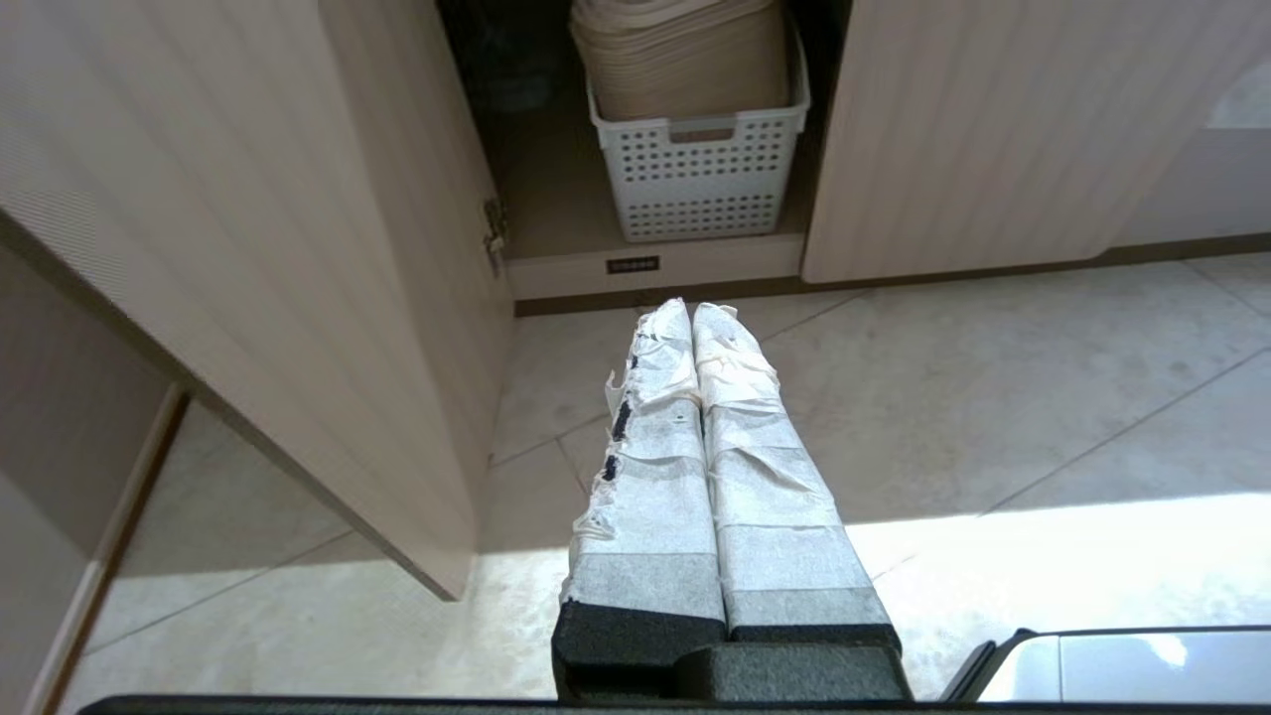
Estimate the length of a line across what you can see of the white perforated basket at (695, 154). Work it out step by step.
Actual span ≈ 23.3 cm
Edge pixels: (609, 173), (799, 132)
Span in pixels = √((799 − 609)² + (173 − 132)²) = 194 px
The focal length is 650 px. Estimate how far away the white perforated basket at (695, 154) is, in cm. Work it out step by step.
Distance from the camera = focal length × actual span ÷ span in pixels = 650 × 23.3 ÷ 194 = 78.1 cm
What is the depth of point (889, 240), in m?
0.818
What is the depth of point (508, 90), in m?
1.122
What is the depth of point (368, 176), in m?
0.497
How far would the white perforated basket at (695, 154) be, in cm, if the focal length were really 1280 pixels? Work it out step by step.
Distance from the camera = focal length × actual span ÷ span in pixels = 1280 × 23.3 ÷ 194 = 153.7 cm
